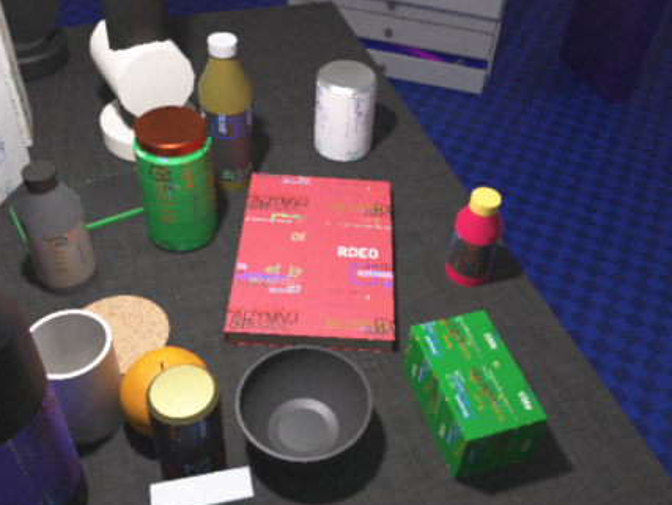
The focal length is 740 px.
Input: By how much does the camera's distance to pixel (158, 99) exceed its distance to the can located at (186, 422)? Reply in plain English.
Output: Close to 0.355 m.
Input: From this vantage point, how far off is the bottle located at (55, 232)? Reply in plain English.
Output: It's 0.712 m away.
Input: How far is the box located at (472, 394) from where the picture was taken? Reply in plain English.
Output: Roughly 0.634 m.
Input: Give the depth of pixel (262, 411) relative to the camera. Reply in plain English.
Output: 0.674 m from the camera.
